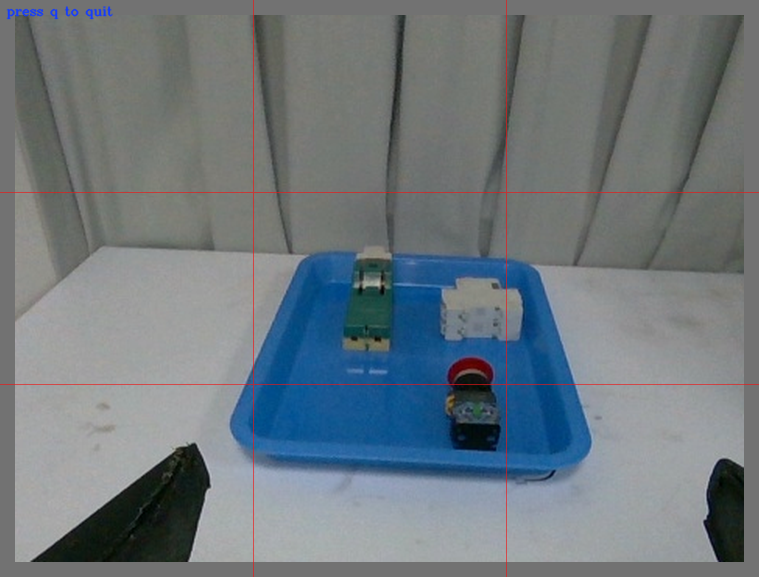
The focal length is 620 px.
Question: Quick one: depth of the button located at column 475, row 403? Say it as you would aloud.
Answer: forty-six centimetres

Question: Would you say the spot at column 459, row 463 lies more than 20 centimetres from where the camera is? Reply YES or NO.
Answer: YES

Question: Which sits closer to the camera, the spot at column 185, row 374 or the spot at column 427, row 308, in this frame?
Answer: the spot at column 185, row 374

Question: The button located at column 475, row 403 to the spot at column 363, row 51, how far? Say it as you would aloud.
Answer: thirty-eight centimetres

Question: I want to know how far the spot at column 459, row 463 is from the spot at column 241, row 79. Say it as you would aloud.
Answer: forty-five centimetres

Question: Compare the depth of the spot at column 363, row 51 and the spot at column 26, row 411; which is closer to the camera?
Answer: the spot at column 26, row 411

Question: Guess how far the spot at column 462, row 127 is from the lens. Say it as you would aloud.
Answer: sixty-six centimetres

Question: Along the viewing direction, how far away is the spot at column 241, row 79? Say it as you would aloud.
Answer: sixty-five centimetres

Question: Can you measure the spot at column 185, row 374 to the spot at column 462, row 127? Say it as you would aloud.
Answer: thirty-seven centimetres

